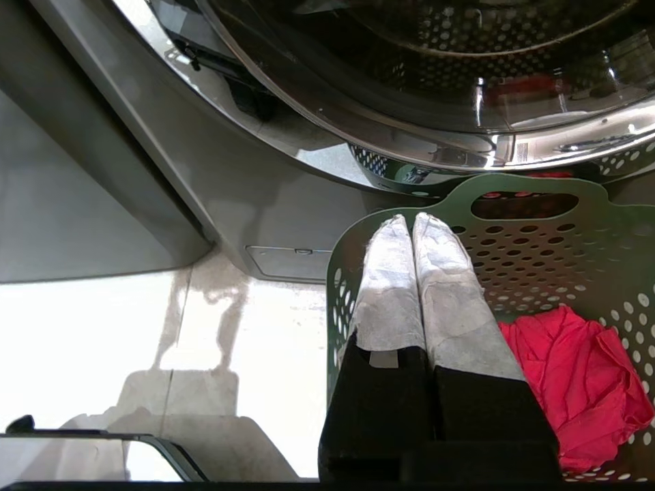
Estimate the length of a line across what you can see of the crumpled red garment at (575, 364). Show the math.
Real size ≈ 19.3 cm
Endpoints: (551, 310), (616, 456)
Size in pixels = √((616 − 551)² + (456 − 310)²) = 160 px
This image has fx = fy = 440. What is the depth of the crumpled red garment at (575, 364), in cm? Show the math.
Depth = focal length × real size ÷ size in pixels = 440 × 19.3 ÷ 160 = 53.1 cm
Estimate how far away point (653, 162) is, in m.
0.41
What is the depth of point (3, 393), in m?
0.67
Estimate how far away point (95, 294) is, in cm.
73.8
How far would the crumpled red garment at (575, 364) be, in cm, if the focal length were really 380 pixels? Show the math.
Depth = focal length × real size ÷ size in pixels = 380 × 19.3 ÷ 160 = 45.8 cm
